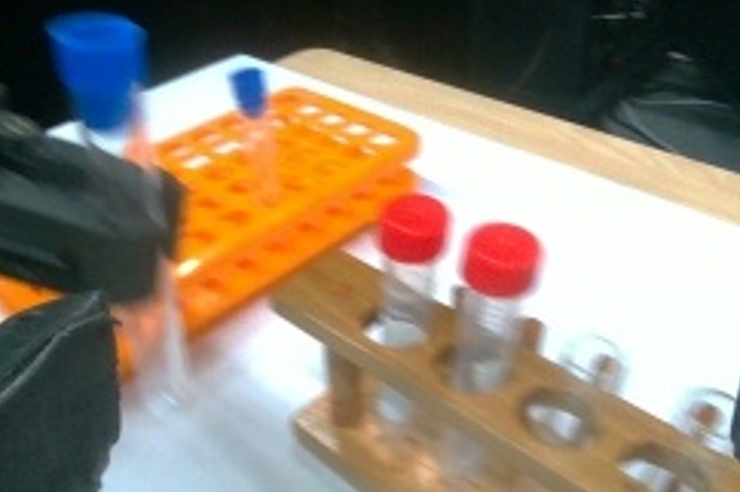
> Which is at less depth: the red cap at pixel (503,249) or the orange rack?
red cap
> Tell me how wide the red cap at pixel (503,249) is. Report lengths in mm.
18
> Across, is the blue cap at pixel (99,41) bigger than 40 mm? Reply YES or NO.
NO.
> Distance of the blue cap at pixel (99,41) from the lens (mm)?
129
